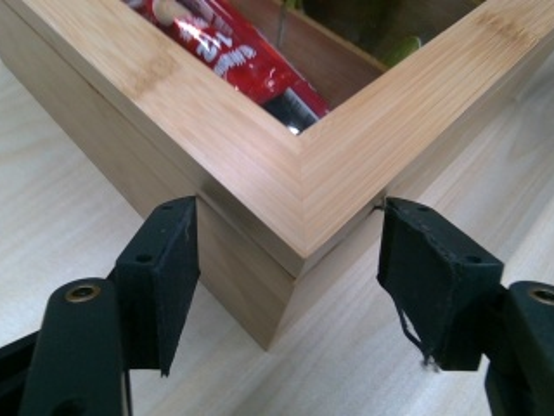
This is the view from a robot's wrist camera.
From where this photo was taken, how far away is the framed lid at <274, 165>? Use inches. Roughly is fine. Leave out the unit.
3

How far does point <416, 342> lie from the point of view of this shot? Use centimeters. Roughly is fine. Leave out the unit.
16

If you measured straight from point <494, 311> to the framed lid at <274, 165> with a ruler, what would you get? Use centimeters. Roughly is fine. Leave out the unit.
5

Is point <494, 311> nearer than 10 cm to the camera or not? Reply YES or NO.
YES

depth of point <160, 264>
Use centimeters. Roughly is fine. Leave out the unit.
7

